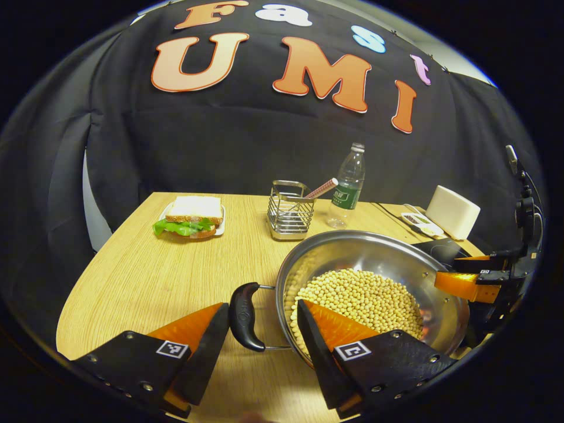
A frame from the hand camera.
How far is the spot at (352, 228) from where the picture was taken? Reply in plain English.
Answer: Close to 43.8 cm.
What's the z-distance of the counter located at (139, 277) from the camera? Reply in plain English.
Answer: Close to 19.0 cm.
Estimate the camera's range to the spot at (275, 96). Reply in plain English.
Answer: Estimated at 47.9 cm.
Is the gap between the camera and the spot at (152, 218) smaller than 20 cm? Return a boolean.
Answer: false
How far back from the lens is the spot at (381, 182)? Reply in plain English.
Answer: I'd estimate 73.3 cm.
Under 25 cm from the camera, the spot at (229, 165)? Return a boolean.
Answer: false
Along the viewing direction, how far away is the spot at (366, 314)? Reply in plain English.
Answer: Roughly 19.0 cm from the viewpoint.
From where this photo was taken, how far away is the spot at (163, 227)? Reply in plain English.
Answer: Estimated at 26.7 cm.
